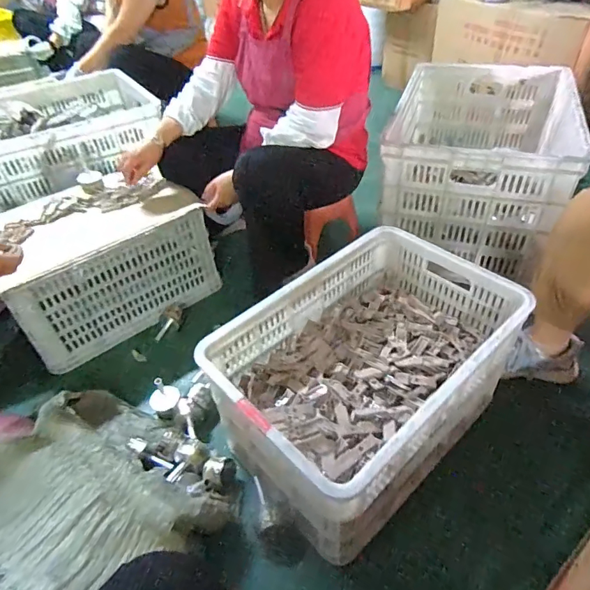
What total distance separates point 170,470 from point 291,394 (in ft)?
0.973

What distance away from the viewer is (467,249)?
122.5cm

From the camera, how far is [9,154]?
50.51 inches

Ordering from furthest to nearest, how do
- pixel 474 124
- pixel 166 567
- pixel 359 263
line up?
pixel 474 124 > pixel 359 263 > pixel 166 567

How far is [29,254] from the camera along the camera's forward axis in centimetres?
109.6

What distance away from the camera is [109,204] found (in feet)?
3.848

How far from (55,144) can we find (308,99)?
81.6 centimetres

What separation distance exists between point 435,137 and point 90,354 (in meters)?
1.424

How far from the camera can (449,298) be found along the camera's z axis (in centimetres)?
95.8

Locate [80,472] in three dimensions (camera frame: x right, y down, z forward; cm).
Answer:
(-38.0, 31.4, 77.0)

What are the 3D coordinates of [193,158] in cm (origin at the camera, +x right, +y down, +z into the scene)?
(-33.6, -45.2, 144.1)

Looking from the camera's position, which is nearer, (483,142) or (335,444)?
(335,444)

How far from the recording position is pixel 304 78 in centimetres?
104.3

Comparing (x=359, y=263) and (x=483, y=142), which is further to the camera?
(x=483, y=142)

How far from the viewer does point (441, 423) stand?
2.581ft

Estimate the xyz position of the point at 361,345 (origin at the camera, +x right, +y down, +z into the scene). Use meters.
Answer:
(0.141, 0.106, 0.921)

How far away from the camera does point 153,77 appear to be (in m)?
1.951

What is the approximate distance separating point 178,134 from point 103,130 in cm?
39.9

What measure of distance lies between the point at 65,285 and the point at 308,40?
80.5 centimetres

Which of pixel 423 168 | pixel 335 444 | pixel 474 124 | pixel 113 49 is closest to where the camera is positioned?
pixel 335 444

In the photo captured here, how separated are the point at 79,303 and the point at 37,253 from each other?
0.182m

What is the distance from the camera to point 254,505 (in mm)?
836

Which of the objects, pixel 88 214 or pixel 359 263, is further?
pixel 88 214
